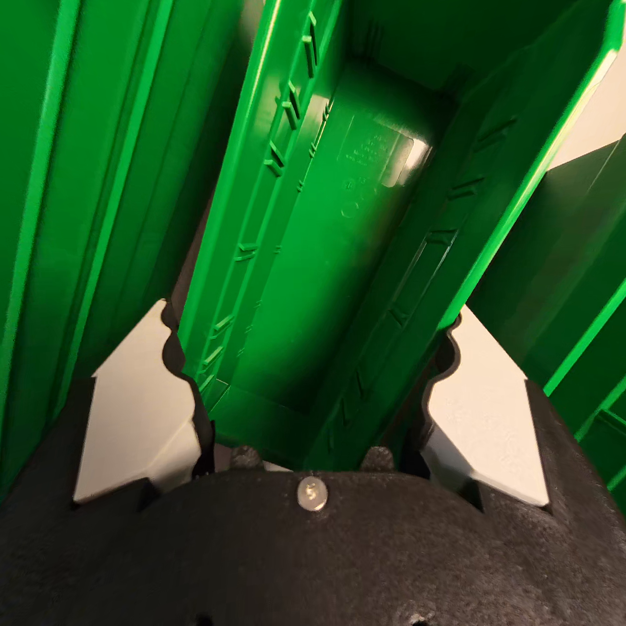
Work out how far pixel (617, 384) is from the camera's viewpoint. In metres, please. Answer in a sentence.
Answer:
From the viewpoint of this photo, pixel (617, 384) is 0.165 meters away.
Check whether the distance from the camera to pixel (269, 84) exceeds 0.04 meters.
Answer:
yes
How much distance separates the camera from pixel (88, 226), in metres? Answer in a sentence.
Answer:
From the look of it, pixel (88, 226) is 0.101 meters from the camera.
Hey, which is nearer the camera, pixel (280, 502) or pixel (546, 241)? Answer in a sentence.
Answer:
Checking pixel (280, 502) against pixel (546, 241), the one with less depth is pixel (280, 502).
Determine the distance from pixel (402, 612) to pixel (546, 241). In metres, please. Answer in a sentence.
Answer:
distance from pixel (402, 612) to pixel (546, 241) is roughly 0.184 meters
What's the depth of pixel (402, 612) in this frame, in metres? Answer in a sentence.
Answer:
The image puts pixel (402, 612) at a depth of 0.038 meters.
